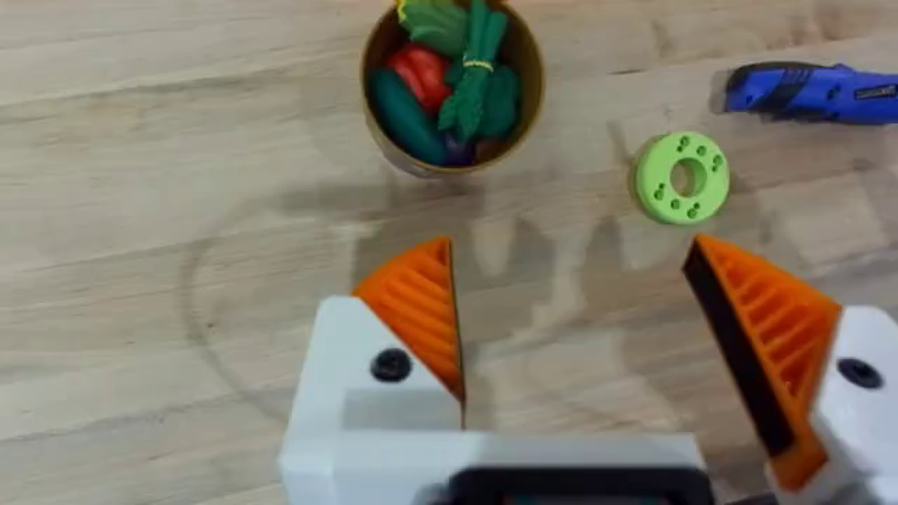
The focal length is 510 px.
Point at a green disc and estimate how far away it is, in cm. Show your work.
Pixel: (684, 147)
Endpoints: (636, 178), (728, 178)
Span in pixels = 728 - 636 = 92 px
Physical span ≈ 8.9 cm
Distance = focal length · physical span / span in pixels = 510 · 8.9 / 92 = 49.3 cm
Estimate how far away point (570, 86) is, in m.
0.477
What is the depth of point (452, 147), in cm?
39.3
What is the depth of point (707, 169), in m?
0.476
